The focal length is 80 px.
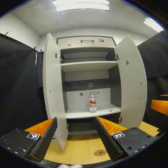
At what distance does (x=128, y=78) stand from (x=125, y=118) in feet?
1.109

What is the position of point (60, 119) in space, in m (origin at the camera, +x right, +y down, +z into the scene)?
(-0.129, 0.228, 0.366)

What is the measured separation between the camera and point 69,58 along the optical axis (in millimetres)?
746

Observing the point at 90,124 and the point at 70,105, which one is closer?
the point at 90,124

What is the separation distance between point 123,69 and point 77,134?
692 mm

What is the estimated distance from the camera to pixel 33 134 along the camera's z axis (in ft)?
0.187

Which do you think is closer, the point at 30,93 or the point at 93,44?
the point at 93,44

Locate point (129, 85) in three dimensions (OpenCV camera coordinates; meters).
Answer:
(0.310, 0.006, 0.449)

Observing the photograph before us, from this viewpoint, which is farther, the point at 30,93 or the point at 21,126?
the point at 30,93

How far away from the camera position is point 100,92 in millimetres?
798

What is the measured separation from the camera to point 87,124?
26.46 inches

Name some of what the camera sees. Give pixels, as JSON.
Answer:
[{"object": "counter", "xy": [75, 152]}]

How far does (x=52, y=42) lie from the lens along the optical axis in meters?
0.327

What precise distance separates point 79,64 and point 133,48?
1.317ft

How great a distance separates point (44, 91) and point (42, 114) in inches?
41.05

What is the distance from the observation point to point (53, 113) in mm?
285

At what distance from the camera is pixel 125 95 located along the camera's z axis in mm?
491

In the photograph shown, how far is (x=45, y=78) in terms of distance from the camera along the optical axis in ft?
0.870
